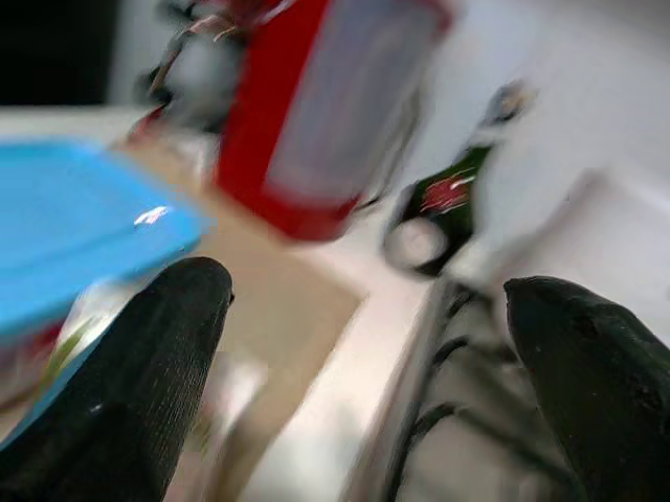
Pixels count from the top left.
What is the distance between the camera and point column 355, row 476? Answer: 270 mm.
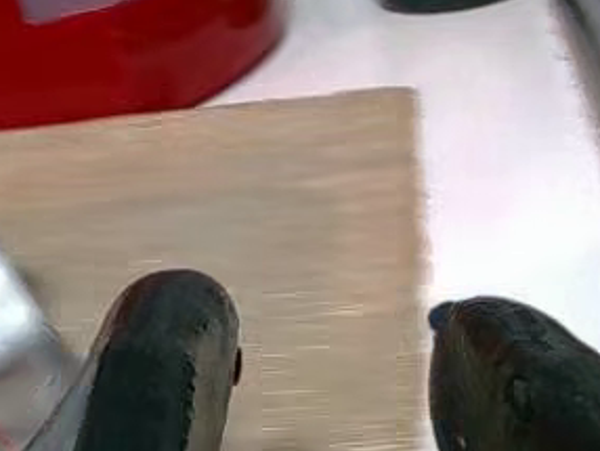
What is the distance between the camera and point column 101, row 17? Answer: 341 mm.
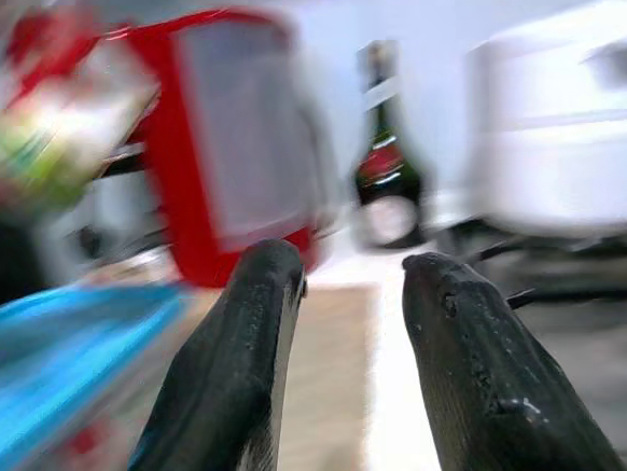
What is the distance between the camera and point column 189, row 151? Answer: 431 mm.
